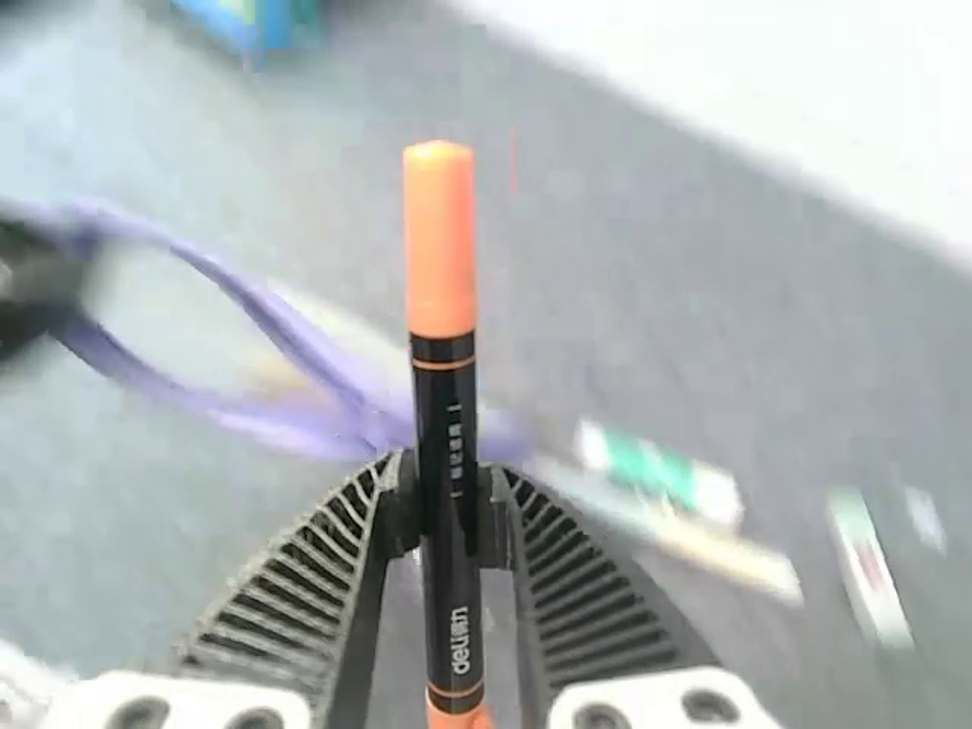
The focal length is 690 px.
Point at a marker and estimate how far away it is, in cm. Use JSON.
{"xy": [441, 249], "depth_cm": 10.6}
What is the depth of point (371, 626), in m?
0.100
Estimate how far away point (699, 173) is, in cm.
49.4
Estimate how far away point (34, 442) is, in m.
0.407
